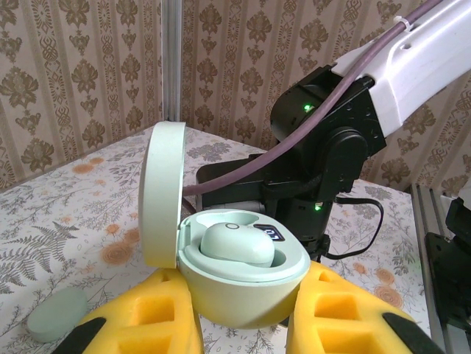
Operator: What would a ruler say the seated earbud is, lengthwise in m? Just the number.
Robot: 0.020
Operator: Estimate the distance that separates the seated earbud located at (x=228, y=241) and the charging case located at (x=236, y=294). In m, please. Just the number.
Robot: 0.013
